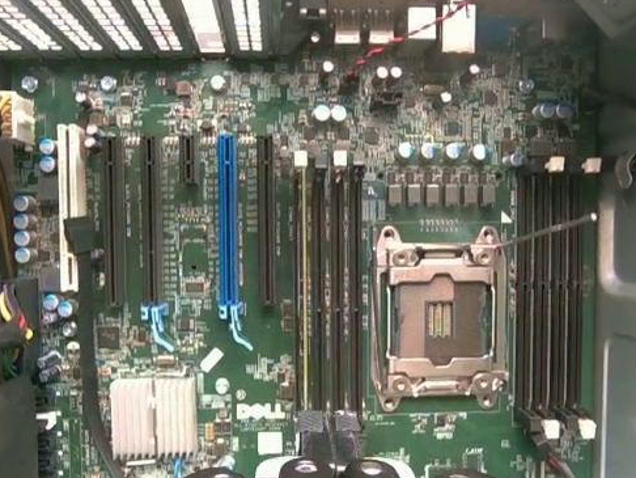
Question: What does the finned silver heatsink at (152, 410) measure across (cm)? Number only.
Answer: 4.4

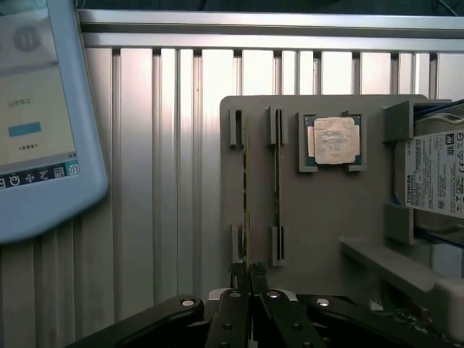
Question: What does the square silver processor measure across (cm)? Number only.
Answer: 4.9

